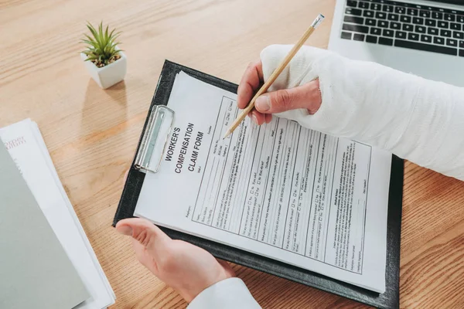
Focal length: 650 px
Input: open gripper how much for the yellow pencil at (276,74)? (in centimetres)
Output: 0.7
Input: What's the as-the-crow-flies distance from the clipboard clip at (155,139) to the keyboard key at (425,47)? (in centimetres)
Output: 42.0
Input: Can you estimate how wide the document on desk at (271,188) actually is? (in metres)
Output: 0.169
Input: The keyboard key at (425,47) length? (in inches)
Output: 3.6
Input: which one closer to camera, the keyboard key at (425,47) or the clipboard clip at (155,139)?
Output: clipboard clip
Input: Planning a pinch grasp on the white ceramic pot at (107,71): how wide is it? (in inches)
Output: 1.9
